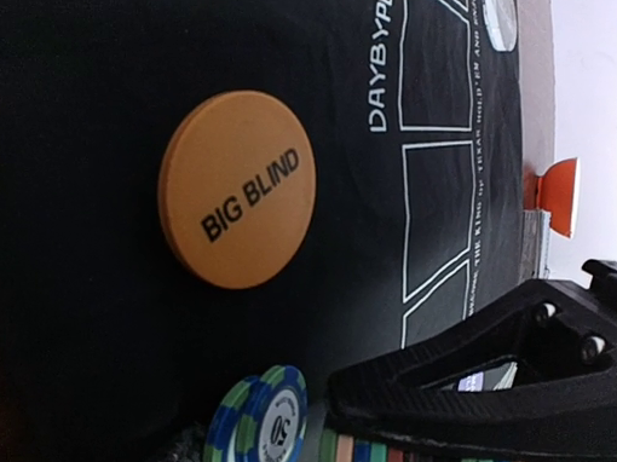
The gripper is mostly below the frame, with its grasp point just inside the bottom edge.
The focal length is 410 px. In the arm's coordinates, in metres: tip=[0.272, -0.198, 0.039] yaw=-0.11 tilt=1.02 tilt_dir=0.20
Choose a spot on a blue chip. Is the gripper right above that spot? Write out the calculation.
Blue chip: pixel (274, 423)
Spot straight below the gripper: (290, 420)
Offset right in the picture ~ -0.006 m
Offset up in the picture ~ 0.003 m
Picture right, in the arm's axes = (cos(yaw), sin(yaw)) = (cos(-0.11), sin(-0.11)) = (0.994, -0.110)
Picture up, in the arm's axes = (-sin(yaw), cos(yaw)) = (0.110, 0.994)
Move = offset right * picture right + offset up * picture up = -0.006 * (0.994, -0.110) + 0.003 * (0.110, 0.994) = (-0.006, 0.004) m
Target = tip + move = (0.272, -0.198) + (-0.006, 0.004) = (0.266, -0.194) m
Distance to move = sqrt((-0.006)**2 + 0.004**2) = 0.007 m
Lined up (within 0.02 m)? 0.007 < 0.02, so yes
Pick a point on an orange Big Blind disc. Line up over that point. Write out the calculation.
Orange Big Blind disc: pixel (238, 165)
Spot straight below the gripper: (290, 420)
Offset right in the picture ~ -0.008 m
Offset up in the picture ~ 0.071 m
Picture right, in the arm's axes = (cos(yaw), sin(yaw)) = (cos(-0.11), sin(-0.11)) = (0.994, -0.110)
Picture up, in the arm's axes = (-sin(yaw), cos(yaw)) = (0.110, 0.994)
Move = offset right * picture right + offset up * picture up = -0.008 * (0.994, -0.110) + 0.071 * (0.110, 0.994) = (0.000, 0.071) m
Target = tip + move = (0.272, -0.198) + (0.000, 0.071) = (0.272, -0.127) m
Distance to move = sqrt(0.000**2 + 0.071**2) = 0.071 m
Lined up before the move (within 0.02 m)? 0.071 >= 0.02, so no
